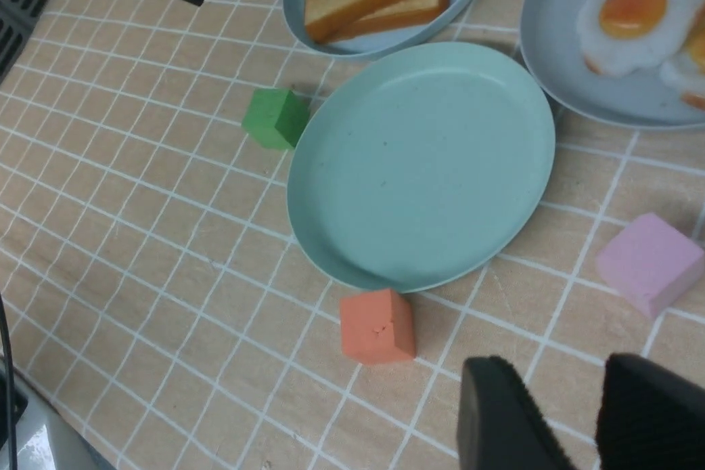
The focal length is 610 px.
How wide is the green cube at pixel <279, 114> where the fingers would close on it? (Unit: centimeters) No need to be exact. 5 cm
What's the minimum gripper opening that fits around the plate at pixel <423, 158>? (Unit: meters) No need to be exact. 0.19 m
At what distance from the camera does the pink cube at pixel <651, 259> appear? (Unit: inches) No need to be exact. 12 in
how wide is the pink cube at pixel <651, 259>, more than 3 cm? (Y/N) Y
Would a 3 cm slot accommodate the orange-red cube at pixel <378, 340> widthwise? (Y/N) N
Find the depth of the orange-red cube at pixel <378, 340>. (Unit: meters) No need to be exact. 0.36 m
